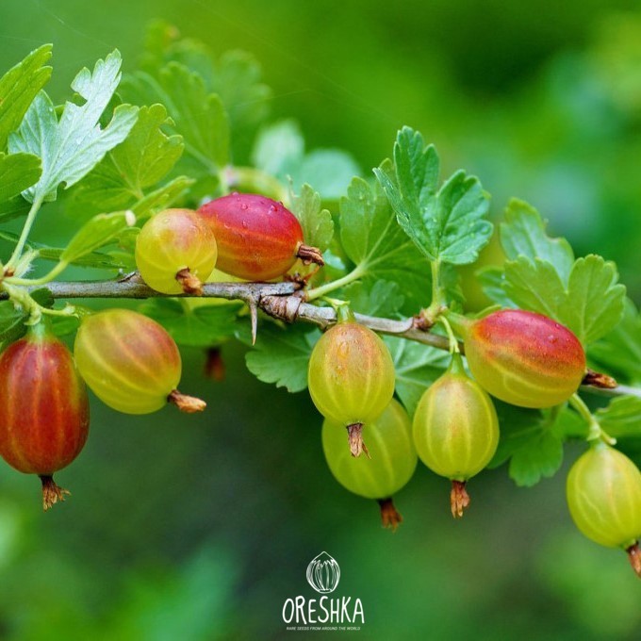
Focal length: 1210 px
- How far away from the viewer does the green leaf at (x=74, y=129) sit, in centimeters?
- 22.4 centimeters
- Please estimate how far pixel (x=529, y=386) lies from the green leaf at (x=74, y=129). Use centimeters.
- 9.7 centimeters
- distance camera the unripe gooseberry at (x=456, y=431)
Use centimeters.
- 22.4 centimeters
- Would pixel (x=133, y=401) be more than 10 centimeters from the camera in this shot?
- Yes
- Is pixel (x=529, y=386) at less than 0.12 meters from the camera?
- No
